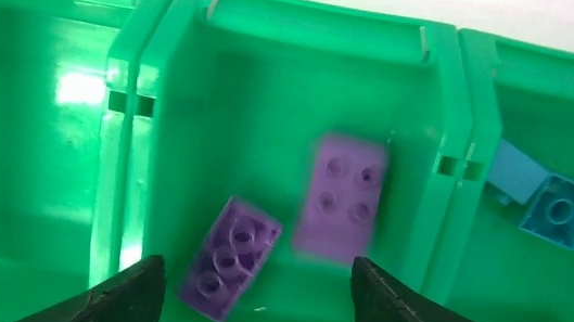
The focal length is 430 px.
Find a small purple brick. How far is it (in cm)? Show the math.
Location: (242, 237)
Edges: (198, 310), (258, 209)
Size in pixels = sqrt((258 - 198)^2 + (310 - 209)^2) = 117 px
True size ≈ 6.3 cm
Depth = focal length * true size / size in pixels = 430 * 6.3 / 117 = 23.2 cm
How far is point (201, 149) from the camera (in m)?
0.228
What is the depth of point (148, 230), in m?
0.166
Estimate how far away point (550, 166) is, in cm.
22.5
